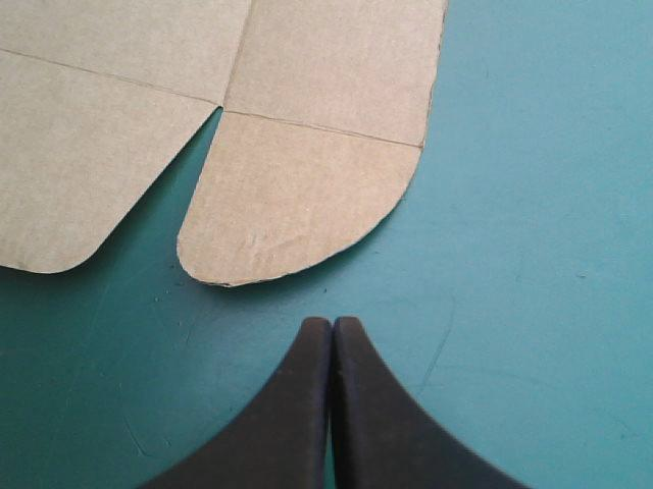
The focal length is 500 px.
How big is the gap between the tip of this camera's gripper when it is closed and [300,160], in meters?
0.112

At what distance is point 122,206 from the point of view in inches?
8.36

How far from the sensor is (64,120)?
0.227 meters

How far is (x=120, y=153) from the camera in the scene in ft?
0.727

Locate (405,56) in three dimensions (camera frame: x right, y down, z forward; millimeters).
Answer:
(37, -77, 236)

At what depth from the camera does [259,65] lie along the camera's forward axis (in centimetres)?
23.6

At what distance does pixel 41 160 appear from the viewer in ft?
0.722

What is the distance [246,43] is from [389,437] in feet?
0.689

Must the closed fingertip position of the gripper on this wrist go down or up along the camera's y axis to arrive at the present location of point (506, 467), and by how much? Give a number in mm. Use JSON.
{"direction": "down", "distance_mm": 55}

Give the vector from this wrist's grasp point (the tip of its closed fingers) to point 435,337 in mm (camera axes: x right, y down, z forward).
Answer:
(41, 13, 72)

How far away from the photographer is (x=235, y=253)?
7.89 inches

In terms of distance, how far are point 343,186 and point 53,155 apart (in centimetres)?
12.7

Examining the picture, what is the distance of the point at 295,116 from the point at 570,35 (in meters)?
0.141

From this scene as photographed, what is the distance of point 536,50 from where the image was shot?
0.242 meters

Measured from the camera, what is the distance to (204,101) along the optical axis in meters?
0.231

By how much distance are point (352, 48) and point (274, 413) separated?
19.5cm

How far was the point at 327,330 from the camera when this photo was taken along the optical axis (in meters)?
0.109

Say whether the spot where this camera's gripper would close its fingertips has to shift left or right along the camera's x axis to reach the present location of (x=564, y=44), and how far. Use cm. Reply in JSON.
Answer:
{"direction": "right", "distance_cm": 11.3}

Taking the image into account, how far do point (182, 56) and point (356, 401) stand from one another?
20.3 centimetres

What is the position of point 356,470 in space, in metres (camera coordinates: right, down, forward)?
(0.004, 0.031, 0.064)

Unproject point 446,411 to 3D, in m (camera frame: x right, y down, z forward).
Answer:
(0.044, 0.070, 0.186)

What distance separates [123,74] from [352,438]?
0.702 feet
